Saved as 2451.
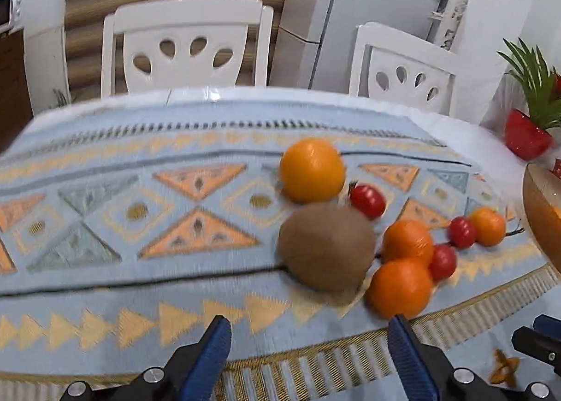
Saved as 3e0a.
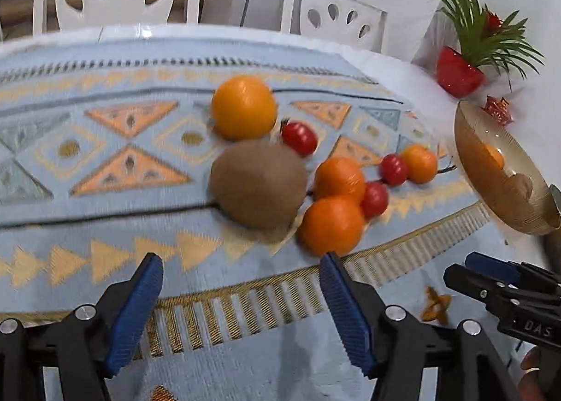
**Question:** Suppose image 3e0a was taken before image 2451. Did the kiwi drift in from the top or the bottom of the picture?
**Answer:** the top

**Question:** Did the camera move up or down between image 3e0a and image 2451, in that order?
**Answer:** up

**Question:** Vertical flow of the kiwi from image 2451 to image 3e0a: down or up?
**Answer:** up

